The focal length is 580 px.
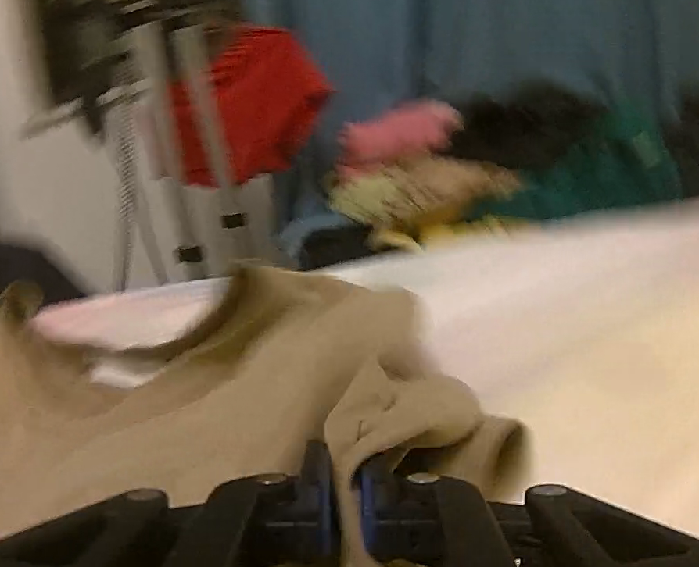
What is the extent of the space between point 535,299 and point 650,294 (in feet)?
0.201

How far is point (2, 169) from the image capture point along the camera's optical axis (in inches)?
59.43

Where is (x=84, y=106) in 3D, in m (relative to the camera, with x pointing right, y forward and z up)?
(-0.720, 1.422, 0.494)

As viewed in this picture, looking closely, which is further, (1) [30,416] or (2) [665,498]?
(1) [30,416]

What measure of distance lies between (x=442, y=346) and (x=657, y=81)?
50.62 inches

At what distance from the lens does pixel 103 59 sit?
59.08 inches

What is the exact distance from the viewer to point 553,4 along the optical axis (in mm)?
1174

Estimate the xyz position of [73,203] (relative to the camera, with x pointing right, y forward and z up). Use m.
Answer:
(-0.791, 1.524, 0.239)

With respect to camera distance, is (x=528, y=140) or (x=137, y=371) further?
(x=528, y=140)

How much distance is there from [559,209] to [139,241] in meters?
1.100

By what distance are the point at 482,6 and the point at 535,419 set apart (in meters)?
1.220

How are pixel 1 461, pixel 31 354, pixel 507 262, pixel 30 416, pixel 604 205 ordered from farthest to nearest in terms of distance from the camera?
pixel 604 205, pixel 507 262, pixel 31 354, pixel 30 416, pixel 1 461

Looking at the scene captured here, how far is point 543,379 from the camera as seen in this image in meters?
0.224

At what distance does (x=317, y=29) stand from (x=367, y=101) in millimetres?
201

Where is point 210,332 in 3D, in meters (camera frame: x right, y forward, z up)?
(-0.065, 0.264, -0.022)

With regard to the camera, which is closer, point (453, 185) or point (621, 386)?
point (621, 386)

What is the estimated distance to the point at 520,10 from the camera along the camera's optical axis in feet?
3.891

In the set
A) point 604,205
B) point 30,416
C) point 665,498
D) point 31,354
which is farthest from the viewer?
point 604,205

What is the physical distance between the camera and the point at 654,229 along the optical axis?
0.345 metres

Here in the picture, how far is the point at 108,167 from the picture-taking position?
1487 mm

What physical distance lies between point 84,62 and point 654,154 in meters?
1.517

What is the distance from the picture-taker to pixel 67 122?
1.459m

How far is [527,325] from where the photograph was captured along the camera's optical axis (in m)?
0.269
